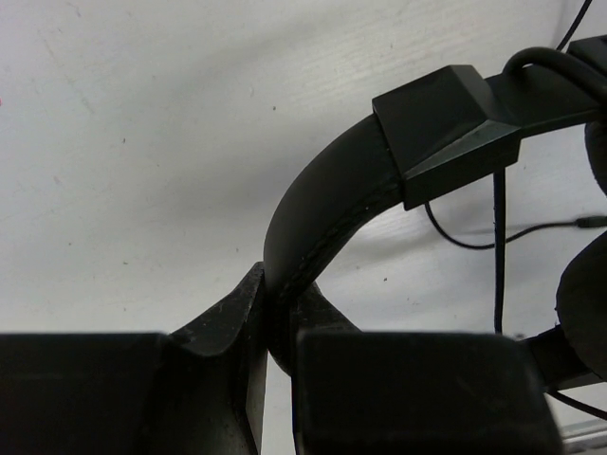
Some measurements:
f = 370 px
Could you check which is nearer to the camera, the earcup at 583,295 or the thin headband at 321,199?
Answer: The thin headband.
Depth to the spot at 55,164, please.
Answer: 282 mm.
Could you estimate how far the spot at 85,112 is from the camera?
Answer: 268 mm.
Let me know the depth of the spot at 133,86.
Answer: 261 mm.
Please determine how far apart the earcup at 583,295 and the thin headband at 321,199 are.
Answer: 135 mm.
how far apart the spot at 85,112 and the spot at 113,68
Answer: 38 mm.
